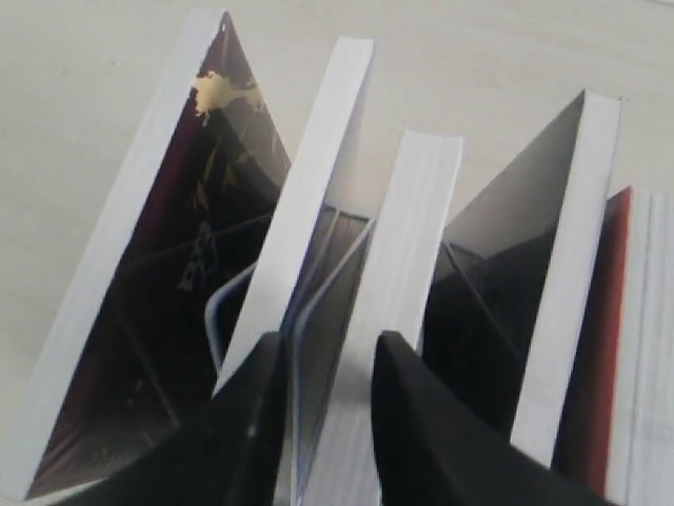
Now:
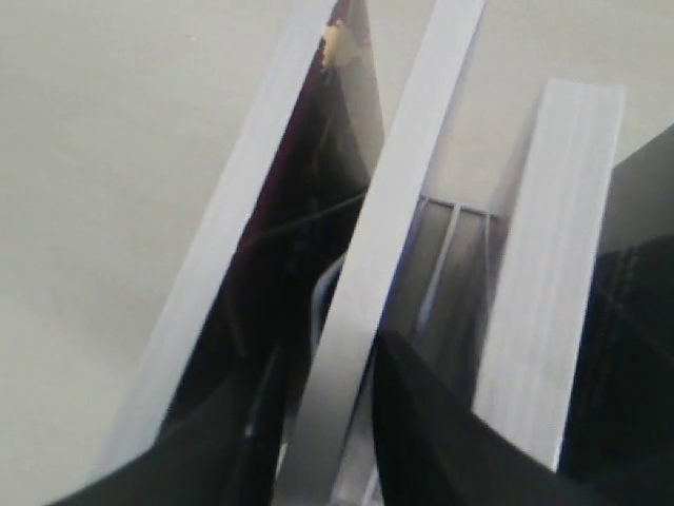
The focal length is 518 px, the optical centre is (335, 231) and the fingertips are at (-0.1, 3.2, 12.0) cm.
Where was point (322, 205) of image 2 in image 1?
[215, 228]
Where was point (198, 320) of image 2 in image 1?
[87, 327]
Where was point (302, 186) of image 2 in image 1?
[190, 211]
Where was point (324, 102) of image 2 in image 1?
[205, 140]
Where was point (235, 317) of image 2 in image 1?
[130, 329]
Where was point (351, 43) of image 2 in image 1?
[230, 88]
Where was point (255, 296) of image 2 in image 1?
[148, 309]
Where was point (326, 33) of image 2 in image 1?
[198, 83]
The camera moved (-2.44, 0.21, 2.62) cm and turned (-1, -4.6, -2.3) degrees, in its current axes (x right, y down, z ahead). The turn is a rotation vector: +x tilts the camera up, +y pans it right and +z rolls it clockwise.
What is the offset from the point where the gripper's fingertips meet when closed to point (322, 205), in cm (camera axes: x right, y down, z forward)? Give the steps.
Same point in image 1: (215, 228)
Lens distortion: small
With the camera's turn undone = (215, 228) rotated by (1, 4.6, 2.3) degrees = (258, 215)
Shift in x = 258 - 322 = -64 px
Pixels from centre = 258 - 335 = -77 px
Depth = (focal length * move right - pixels from centre * move ahead) / shift = (518 * (-2.44) - (-77) * 2.62) / (-64) = (-1263.92 - (-201.74)) / (-64) = -1062.18 / (-64) = 16.6 cm
Right of the camera = (x - centre x) * depth / focal length = (322 - 335) * 16.6 / 518 = -0.4 cm
Down from the camera = (y - centre y) * depth / focal length = (205 - 231) * 16.6 / 518 = -0.8 cm
Offset = (right, down, depth) - fingertips = (-0.4, -0.8, 16.6) - (-0.1, 3.2, 12.0) = (-0.3, -4.0, 4.6) cm
Between the fingers? no
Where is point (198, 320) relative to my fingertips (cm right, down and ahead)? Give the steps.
Same point in image 1: (87, 327)
Lens distortion: small
With the camera's turn undone = (87, 327) rotated by (1, 4.6, 2.3) degrees = (134, 306)
Shift in x = 134 - 198 = -64 px
Pixels from centre = 134 - 335 = -201 px
Depth = (focal length * move right - pixels from centre * move ahead) / shift = (518 * (-2.44) - (-201) * 2.62) / (-64) = (-1263.92 - (-526.62)) / (-64) = -737.3 / (-64) = 11.5 cm
Right of the camera = (x - centre x) * depth / focal length = (198 - 335) * 11.5 / 518 = -3.0 cm
Down from the camera = (y - centre y) * depth / focal length = (320 - 231) * 11.5 / 518 = 2.0 cm
Offset = (right, down, depth) - fingertips = (-3.0, 2.0, 11.5) - (-0.1, 3.2, 12.0) = (-2.9, -1.2, -0.5) cm
Between the fingers? maybe
